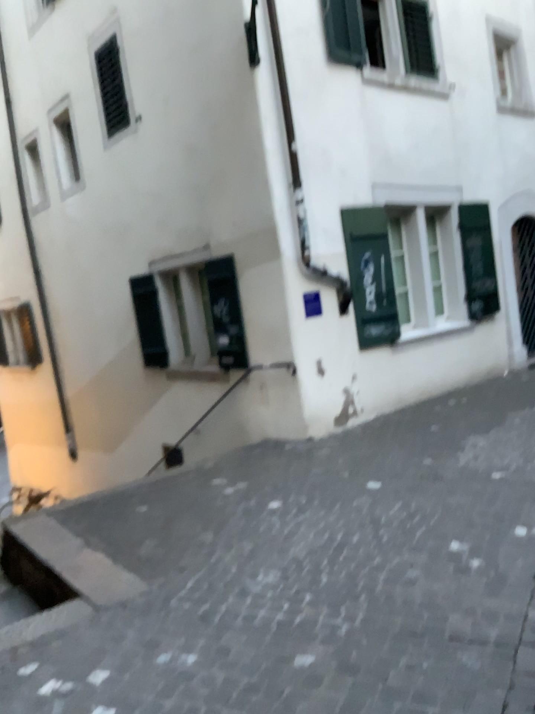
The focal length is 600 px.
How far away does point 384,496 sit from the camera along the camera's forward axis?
4.62 meters

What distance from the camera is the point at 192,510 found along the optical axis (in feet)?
16.0

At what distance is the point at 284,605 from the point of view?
312 cm

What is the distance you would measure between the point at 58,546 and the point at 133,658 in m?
1.95

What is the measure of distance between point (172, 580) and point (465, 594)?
168 centimetres

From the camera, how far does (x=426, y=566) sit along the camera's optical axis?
11.2ft

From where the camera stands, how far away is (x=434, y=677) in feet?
7.87

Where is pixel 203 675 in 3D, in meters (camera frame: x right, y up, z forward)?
(-0.27, -1.39, 2.57)

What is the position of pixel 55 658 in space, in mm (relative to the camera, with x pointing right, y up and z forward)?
(-1009, -1480, 2881)

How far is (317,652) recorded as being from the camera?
8.69 feet

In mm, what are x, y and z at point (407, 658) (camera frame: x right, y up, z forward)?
(595, -1306, 2543)

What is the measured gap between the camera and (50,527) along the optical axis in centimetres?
497

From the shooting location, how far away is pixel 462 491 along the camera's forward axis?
4574mm

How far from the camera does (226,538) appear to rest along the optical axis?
4172 millimetres
